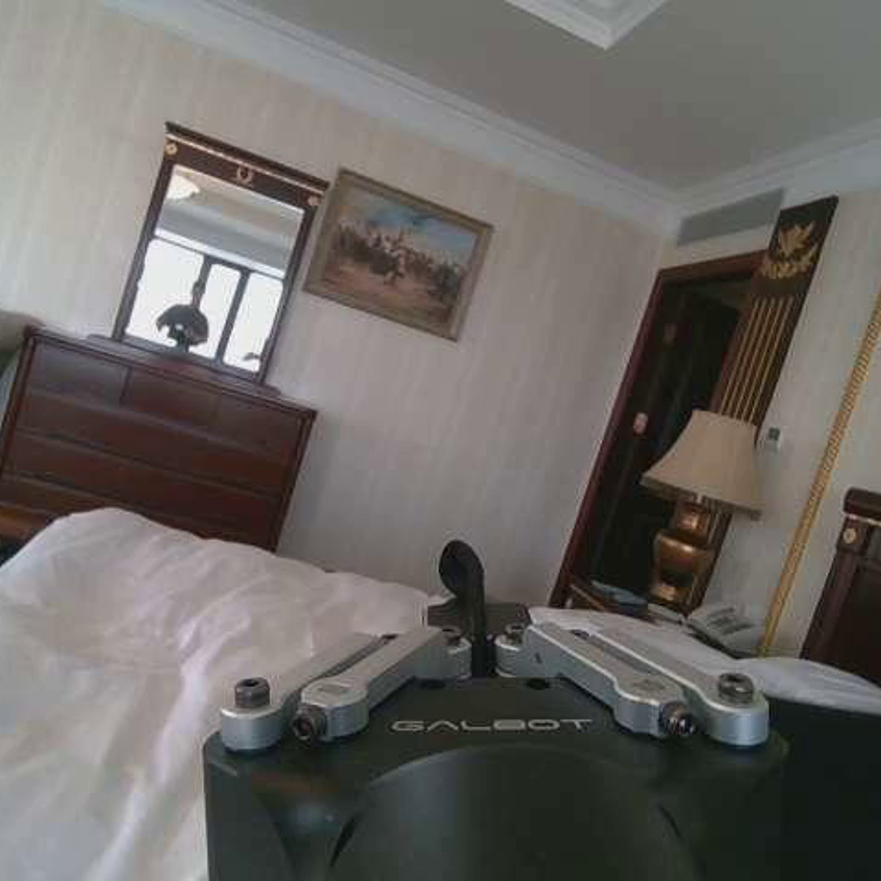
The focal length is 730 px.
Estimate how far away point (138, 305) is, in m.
3.255
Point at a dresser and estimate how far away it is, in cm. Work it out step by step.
Pixel: (111, 423)
Edges: (8, 408), (294, 481)
Size in the image = √((294 - 8)² + (481 - 408)²) = 295 px
Physical size ≈ 113.2 cm
Distance = focal length × physical size / size in the image = 730 × 113.2 / 295 = 280.1 cm
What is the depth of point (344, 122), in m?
3.396
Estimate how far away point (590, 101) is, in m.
3.101
